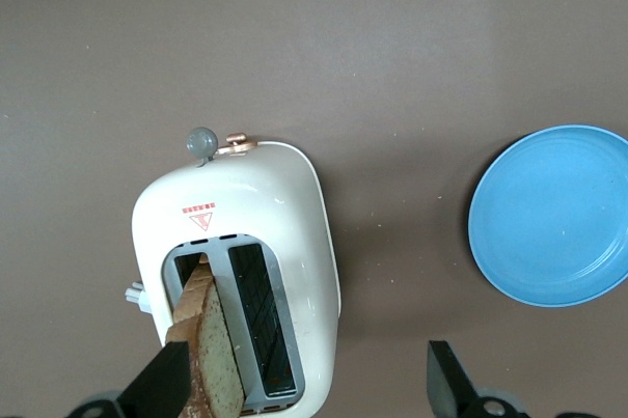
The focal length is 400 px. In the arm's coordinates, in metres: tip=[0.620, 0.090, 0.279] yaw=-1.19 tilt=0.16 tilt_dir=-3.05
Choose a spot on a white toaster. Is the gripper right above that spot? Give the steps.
White toaster: at (261, 214)
Where the gripper would land: (338, 191)
Error right in the picture: about -0.046 m
Error up in the picture: about 0.022 m, after correcting for the viewing angle (in raw pixels, the point is below the landing spot)
Picture right, in the arm's axes = (cos(yaw), sin(yaw)) = (cos(-1.19), sin(-1.19)) = (0.372, -0.928)
Picture up, in the arm's axes = (-sin(yaw), cos(yaw)) = (0.928, 0.372)
Move = error right * picture right + error up * picture up = -0.046 * (0.372, -0.928) + 0.022 * (0.928, 0.372) = (0.003, 0.051) m
Target = tip + move = (0.620, 0.090) + (0.003, 0.051) = (0.623, 0.141) m
Length of the move = sqrt(0.003^2 + 0.051^2) = 0.051 m
Lined up (within 0.02 m)? 0.051 >= 0.02, so no
